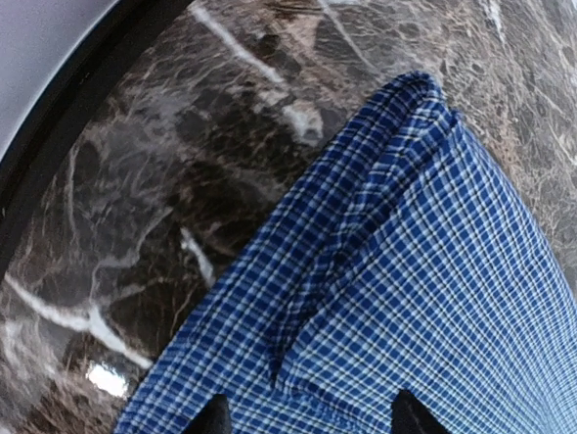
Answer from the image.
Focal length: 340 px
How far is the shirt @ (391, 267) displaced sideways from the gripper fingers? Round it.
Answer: 1in right
